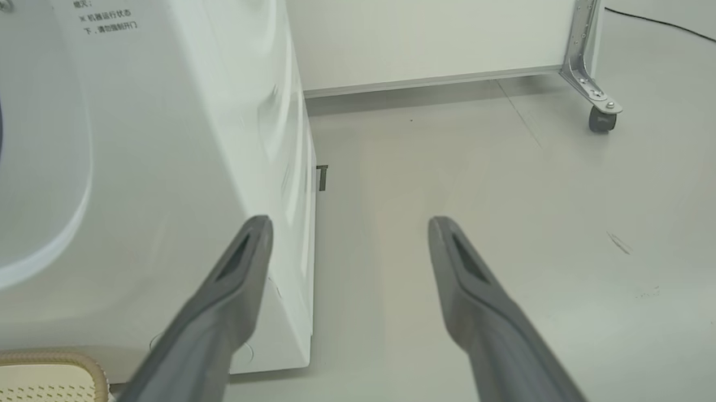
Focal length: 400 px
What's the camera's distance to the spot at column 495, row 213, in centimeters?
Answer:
66.3 cm
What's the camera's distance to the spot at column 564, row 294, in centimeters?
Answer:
53.5 cm
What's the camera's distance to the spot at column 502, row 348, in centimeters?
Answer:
7.3 cm
